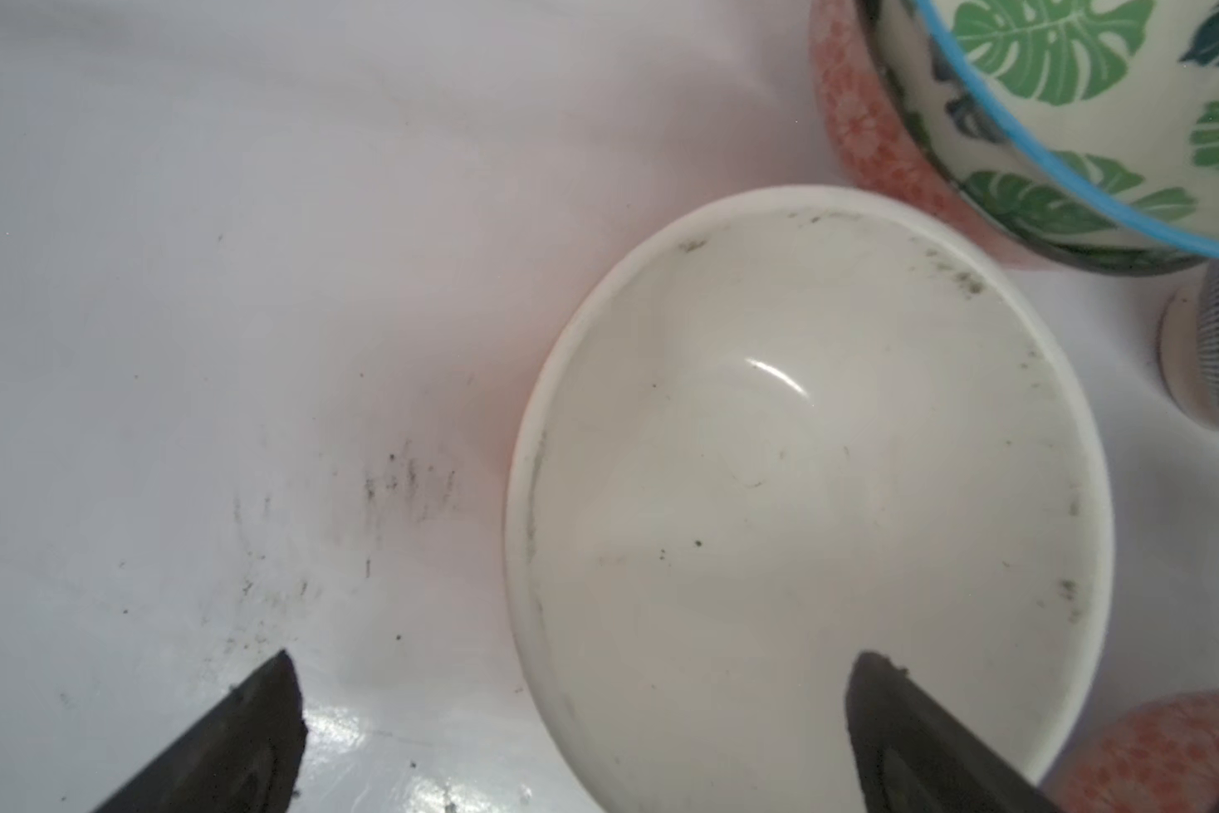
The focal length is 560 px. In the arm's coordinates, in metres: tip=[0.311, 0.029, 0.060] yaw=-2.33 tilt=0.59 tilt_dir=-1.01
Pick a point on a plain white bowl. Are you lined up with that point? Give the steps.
Plain white bowl: at (809, 479)
Where the gripper would land: (578, 688)
Gap right in the picture ≈ 0.073 m
Gap up in the picture ≈ 0.028 m
Picture right, in the arm's axes = (cos(yaw), sin(yaw)) = (cos(-2.33), sin(-2.33)) = (-0.688, -0.725)
Picture up, in the arm's axes = (-sin(yaw), cos(yaw)) = (0.725, -0.688)
Move = gap right × picture right + gap up × picture up = 0.073 × (-0.688, -0.725) + 0.028 × (0.725, -0.688) = (-0.030, -0.072) m
Goal = tip + move = (0.311, 0.029) + (-0.030, -0.072) = (0.281, -0.043) m
Length of the move = √((-0.030)² + (-0.072)²) = 0.078 m
Lined up (within 0.02 m)? 0.078 ≥ 0.02, so no
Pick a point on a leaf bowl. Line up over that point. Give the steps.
Leaf bowl: at (1152, 29)
Where the gripper would land: (578, 688)
Gap right in the picture ≈ 0.149 m
Gap up in the picture ≈ 0.135 m
Picture right, in the arm's axes = (cos(yaw), sin(yaw)) = (cos(-2.33), sin(-2.33)) = (-0.688, -0.725)
Picture up, in the arm's axes = (-sin(yaw), cos(yaw)) = (0.725, -0.688)
Move = gap right × picture right + gap up × picture up = 0.149 × (-0.688, -0.725) + 0.135 × (0.725, -0.688) = (-0.005, -0.201) m
Goal = tip + move = (0.311, 0.029) + (-0.005, -0.201) = (0.306, -0.172) m
Length of the move = √((-0.005)² + (-0.201)²) = 0.201 m
Lined up already (within 0.02 m)? 0.201 ≥ 0.02, so no
